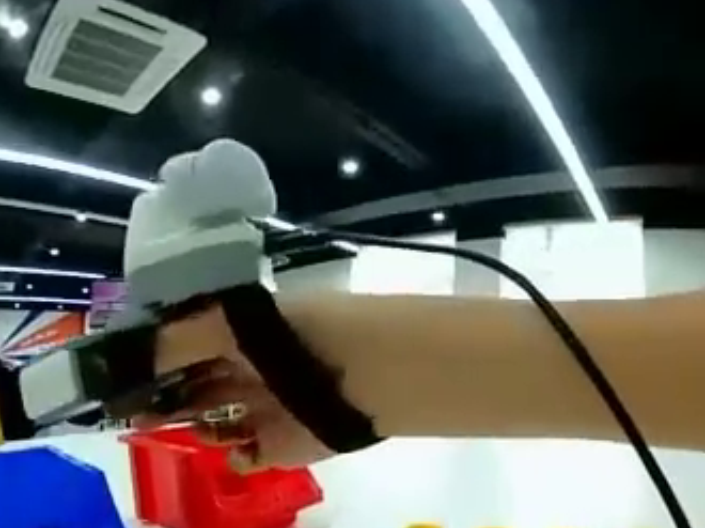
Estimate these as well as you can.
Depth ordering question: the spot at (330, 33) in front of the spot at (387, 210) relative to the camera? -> Yep.
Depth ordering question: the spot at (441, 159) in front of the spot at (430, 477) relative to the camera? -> Nope.
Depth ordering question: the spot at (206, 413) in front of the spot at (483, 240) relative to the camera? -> Yep.
